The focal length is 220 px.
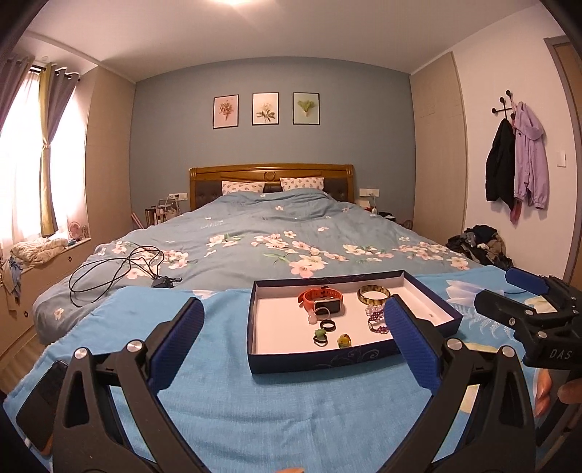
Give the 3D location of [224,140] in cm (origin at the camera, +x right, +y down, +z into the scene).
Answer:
(-75.9, -104.4, 224.8)

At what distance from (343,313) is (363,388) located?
0.152 metres

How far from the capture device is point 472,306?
30.1cm

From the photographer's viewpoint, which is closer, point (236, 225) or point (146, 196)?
point (236, 225)

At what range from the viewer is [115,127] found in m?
1.786

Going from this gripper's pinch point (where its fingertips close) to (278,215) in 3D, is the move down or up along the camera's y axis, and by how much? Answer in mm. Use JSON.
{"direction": "up", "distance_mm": 161}

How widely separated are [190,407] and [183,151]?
104.31 inches

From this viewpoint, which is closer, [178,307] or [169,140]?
[178,307]

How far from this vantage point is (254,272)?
0.605 meters

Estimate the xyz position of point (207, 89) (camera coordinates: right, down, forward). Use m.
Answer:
(-1.011, -1.699, 2.077)

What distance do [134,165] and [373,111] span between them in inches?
119.21

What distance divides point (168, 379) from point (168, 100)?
3.007 metres

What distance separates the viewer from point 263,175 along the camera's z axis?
2278 mm

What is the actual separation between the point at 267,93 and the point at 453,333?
2.619 meters

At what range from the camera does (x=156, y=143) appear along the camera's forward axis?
2.188m

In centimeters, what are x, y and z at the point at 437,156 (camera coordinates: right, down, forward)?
(156.0, -84.3, 195.4)

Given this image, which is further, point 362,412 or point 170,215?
point 170,215

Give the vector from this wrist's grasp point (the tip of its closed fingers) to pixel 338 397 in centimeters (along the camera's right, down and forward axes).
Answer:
(4.7, 13.2, 5.2)

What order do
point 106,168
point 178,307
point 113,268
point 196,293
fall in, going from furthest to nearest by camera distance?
1. point 106,168
2. point 113,268
3. point 196,293
4. point 178,307

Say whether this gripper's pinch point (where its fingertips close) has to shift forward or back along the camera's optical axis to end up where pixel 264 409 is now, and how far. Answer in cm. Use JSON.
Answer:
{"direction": "forward", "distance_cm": 3.6}

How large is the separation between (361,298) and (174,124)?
107.96 inches

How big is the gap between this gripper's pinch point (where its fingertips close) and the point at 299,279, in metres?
0.269

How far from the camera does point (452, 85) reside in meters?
1.420

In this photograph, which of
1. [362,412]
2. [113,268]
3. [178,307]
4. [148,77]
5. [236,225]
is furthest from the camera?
[148,77]

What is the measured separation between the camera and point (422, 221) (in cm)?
238.1

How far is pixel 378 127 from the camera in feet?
7.505

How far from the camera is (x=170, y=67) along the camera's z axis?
1.853m
